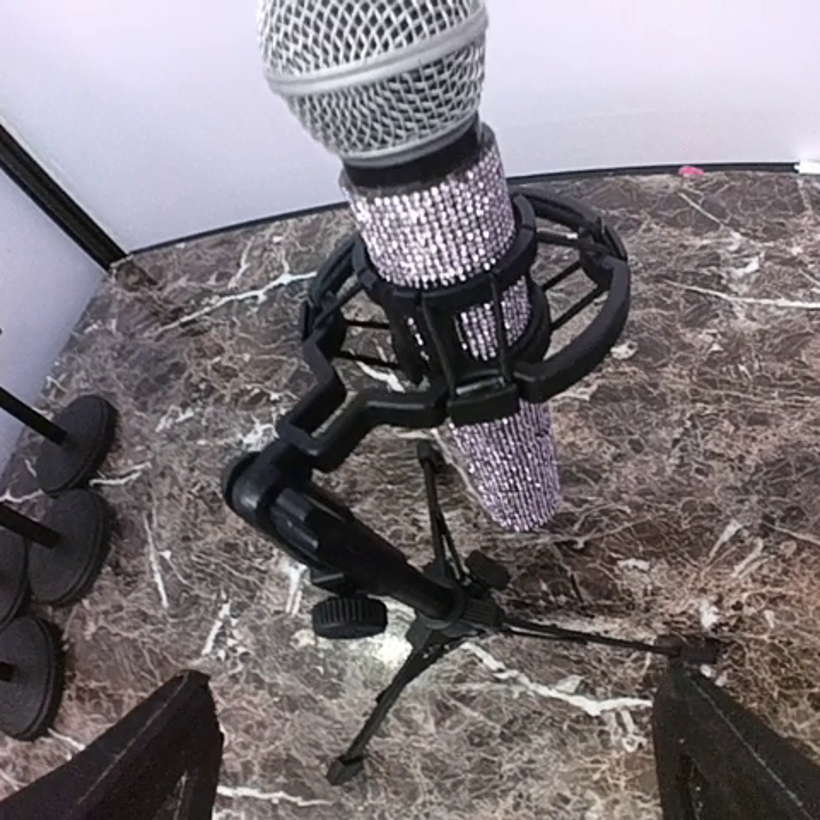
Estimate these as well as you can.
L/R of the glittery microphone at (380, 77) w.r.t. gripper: Left.
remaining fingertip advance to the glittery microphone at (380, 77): 6 cm.
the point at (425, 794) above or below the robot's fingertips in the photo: Below.
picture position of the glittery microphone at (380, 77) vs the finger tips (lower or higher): Higher.
